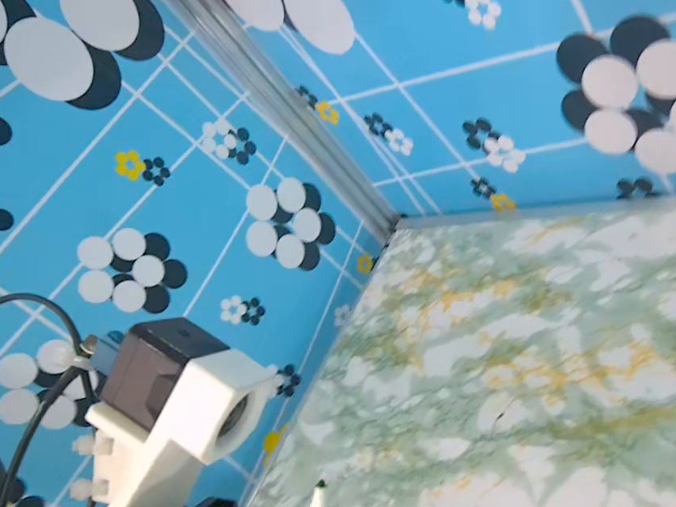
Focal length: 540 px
**how far away is the surface at (408, 144) from the surface at (363, 472)
(Unit: centimetres) Tell me briefly.**
I get 41.6 cm.

**how far away is the surface at (166, 293) from the surface at (400, 247)
(Unit: centimetres) Tell me briefly.**
I get 32.7 cm.

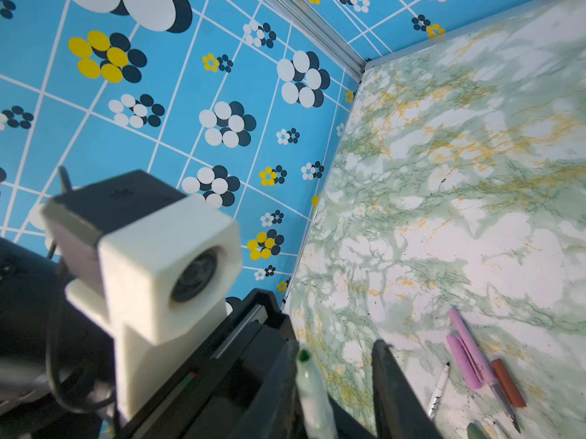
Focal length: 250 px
**how far away is the surface at (163, 291) from the surface at (225, 403)
(Unit: centimetres) Tell me briefly.**
I get 6.4 cm.

**how far away is the surface at (500, 177) from the surface at (427, 348)
(Unit: centimetres) Tell me briefly.**
I get 24.0 cm.

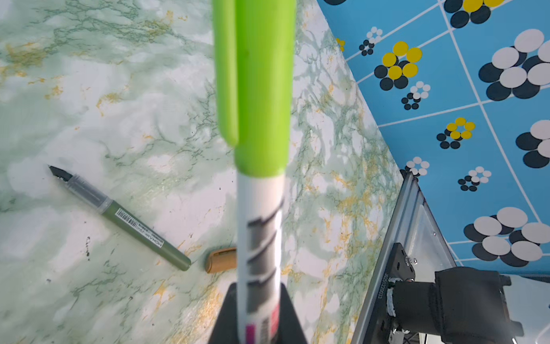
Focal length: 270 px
**how far away is the surface at (491, 173) from the surface at (184, 167)
(Unit: centimetres) Tell me briefly.**
I get 62.8 cm.

**how far away is the surface at (169, 199) from the surface at (34, 236)
(Unit: centimetres) Tell me briefly.**
I get 9.2 cm.

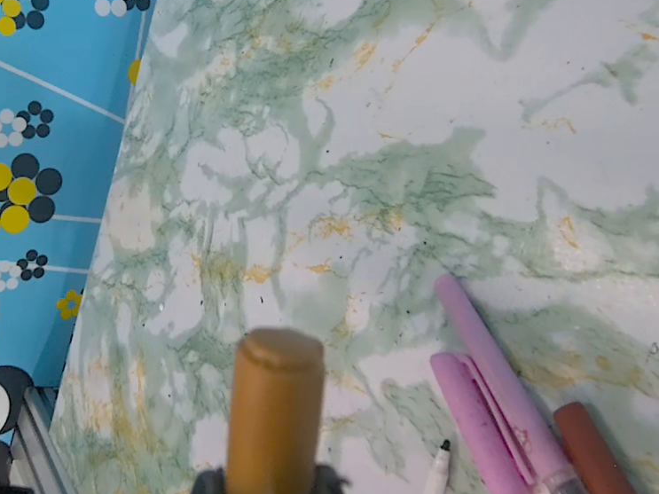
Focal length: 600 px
**how far away is the surface at (138, 113) from the surface at (88, 375)
(Unit: centimetres) Tell me briefly.**
I get 23.2 cm.

**how far away is the surface at (613, 324) from the surface at (113, 395)
(Unit: centimetres) Tell me briefly.**
I get 40.0 cm.

